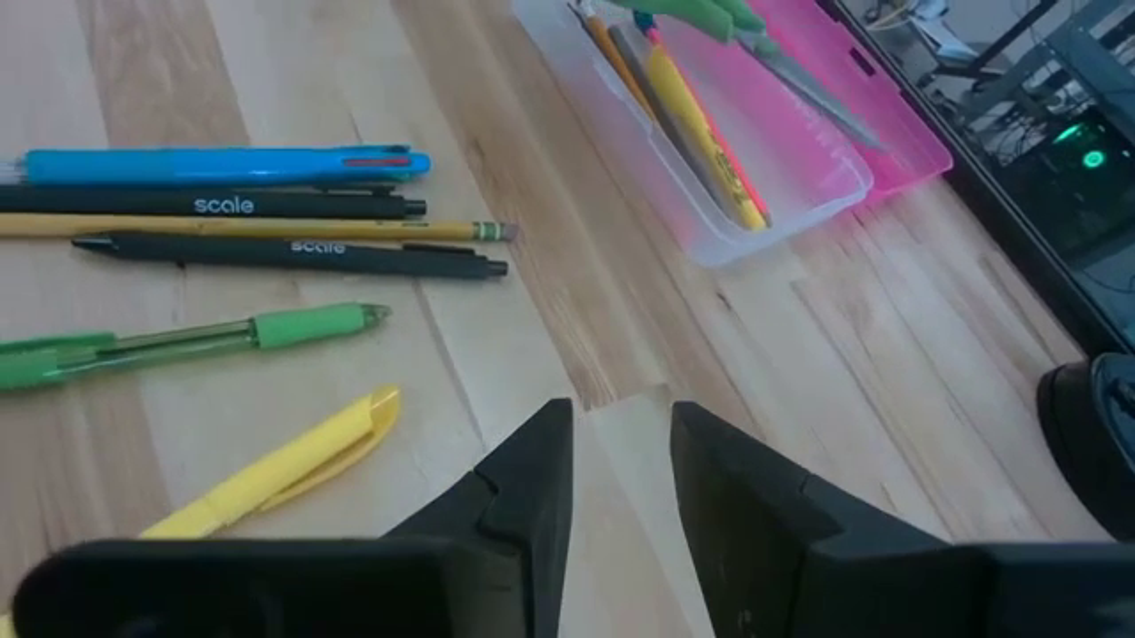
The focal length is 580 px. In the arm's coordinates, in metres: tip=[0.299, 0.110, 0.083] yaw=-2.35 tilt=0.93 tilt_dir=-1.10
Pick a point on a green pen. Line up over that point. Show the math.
Green pen: pixel (48, 360)
Spot straight below the gripper: (479, 518)
Error right in the image: about -0.131 m
Error up in the image: about 0.033 m
Image right, in the arm's axes = (cos(yaw), sin(yaw)) = (cos(-2.35), sin(-2.35)) = (-0.703, -0.711)
Image up, in the arm's axes = (-sin(yaw), cos(yaw)) = (0.711, -0.703)
Move = error right * image right + error up * image up = -0.131 * (-0.703, -0.711) + 0.033 * (0.711, -0.703) = (0.116, 0.070) m
Goal = tip + move = (0.299, 0.110) + (0.116, 0.070) = (0.415, 0.180) m
Distance to move = sqrt(0.116^2 + 0.070^2) = 0.135 m
Lined up before moving (within 0.02 m)? 0.135 >= 0.02, so no
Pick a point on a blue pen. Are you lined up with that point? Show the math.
Blue pen: pixel (348, 165)
Spot straight below the gripper: (479, 518)
Error right in the image: about -0.066 m
Error up in the image: about 0.131 m
Image right, in the arm's axes = (cos(yaw), sin(yaw)) = (cos(-2.35), sin(-2.35)) = (-0.703, -0.711)
Image up, in the arm's axes = (-sin(yaw), cos(yaw)) = (0.711, -0.703)
Move = error right * image right + error up * image up = -0.066 * (-0.703, -0.711) + 0.131 * (0.711, -0.703) = (0.140, -0.045) m
Goal = tip + move = (0.299, 0.110) + (0.140, -0.045) = (0.439, 0.065) m
Distance to move = sqrt(0.140^2 + (-0.045)^2) = 0.147 m
Lined up (within 0.02 m)? 0.147 >= 0.02, so no
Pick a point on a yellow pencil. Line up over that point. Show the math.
Yellow pencil: pixel (297, 229)
Spot straight below the gripper: (479, 518)
Error right in the image: about -0.079 m
Error up in the image: about 0.099 m
Image right, in the arm's axes = (cos(yaw), sin(yaw)) = (cos(-2.35), sin(-2.35)) = (-0.703, -0.711)
Image up, in the arm's axes = (-sin(yaw), cos(yaw)) = (0.711, -0.703)
Move = error right * image right + error up * image up = -0.079 * (-0.703, -0.711) + 0.099 * (0.711, -0.703) = (0.126, -0.013) m
Goal = tip + move = (0.299, 0.110) + (0.126, -0.013) = (0.425, 0.097) m
Distance to move = sqrt(0.126^2 + (-0.013)^2) = 0.127 m
Lined up before moving (within 0.02 m)? 0.127 >= 0.02, so no
